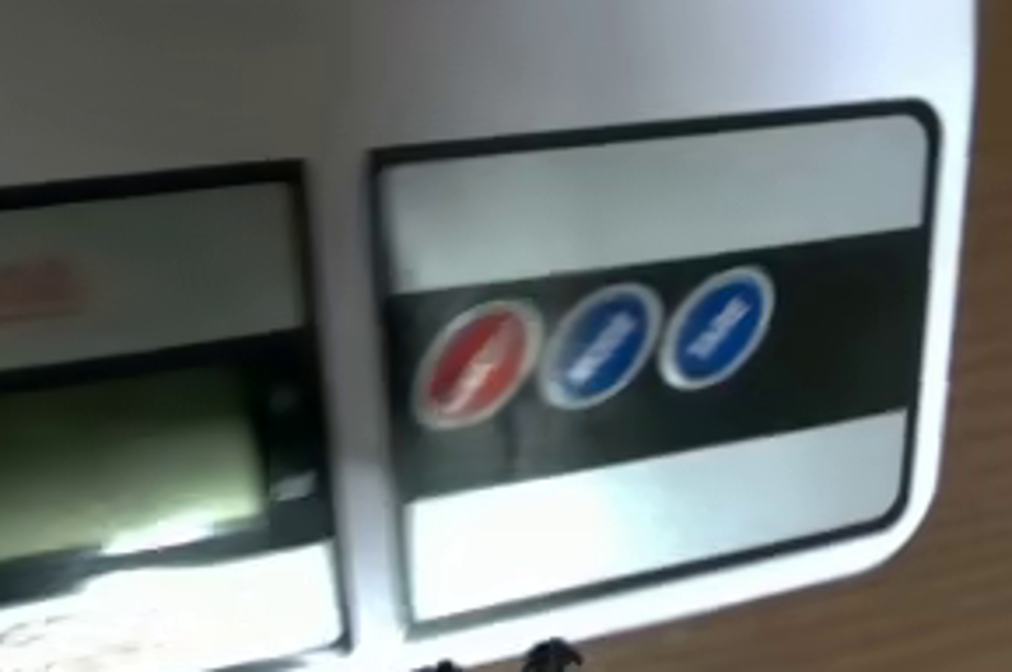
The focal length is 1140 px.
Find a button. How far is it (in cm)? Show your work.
Pixel: (597, 341)
Edges: (579, 406), (625, 285)
Size in the image = √((625 - 579)² + (406 - 285)²) = 129 px
Actual size ≈ 1.5 cm
Distance = focal length · actual size / size in the image = 1140 · 1.5 / 129 = 13.3 cm
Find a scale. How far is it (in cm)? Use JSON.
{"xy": [78, 29], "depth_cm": 10.0}
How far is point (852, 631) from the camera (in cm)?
16.9
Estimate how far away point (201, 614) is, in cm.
12.1
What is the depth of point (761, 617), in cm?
16.3
